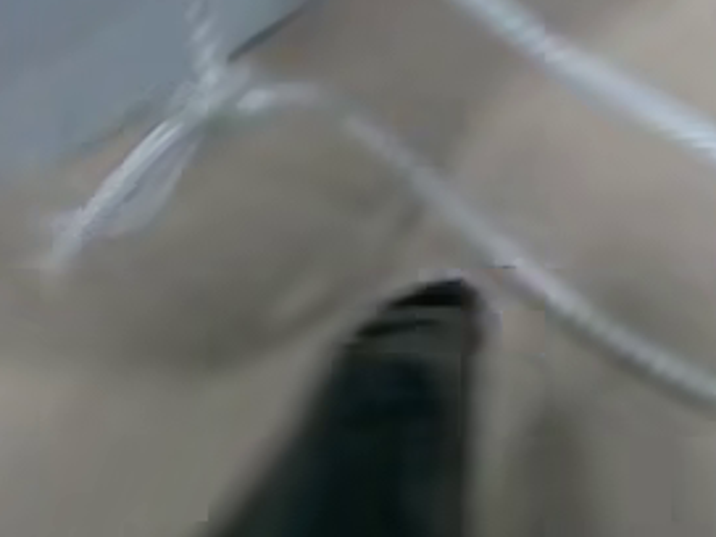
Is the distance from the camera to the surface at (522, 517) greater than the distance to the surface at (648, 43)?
no
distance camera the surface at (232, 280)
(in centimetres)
13.5
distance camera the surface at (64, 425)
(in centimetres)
12.4
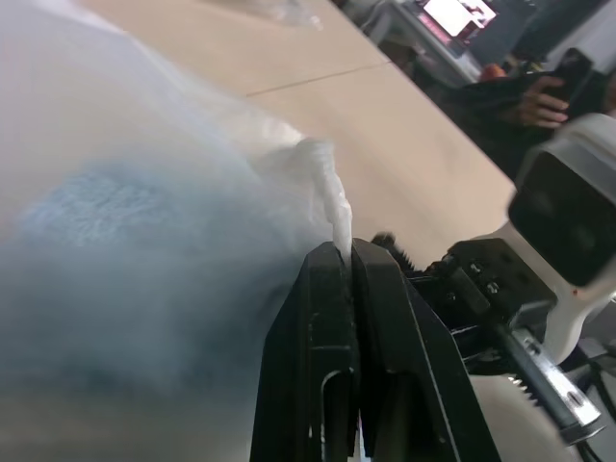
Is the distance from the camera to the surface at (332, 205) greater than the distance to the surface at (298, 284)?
yes
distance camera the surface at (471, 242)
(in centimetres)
15.5
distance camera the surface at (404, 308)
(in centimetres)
6.7
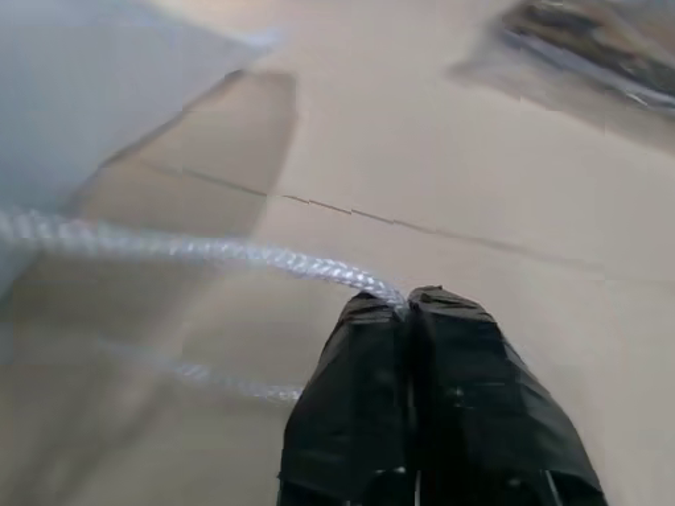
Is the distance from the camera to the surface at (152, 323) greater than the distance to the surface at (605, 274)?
no
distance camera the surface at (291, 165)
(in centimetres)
19.8
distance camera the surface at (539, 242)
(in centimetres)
18.6
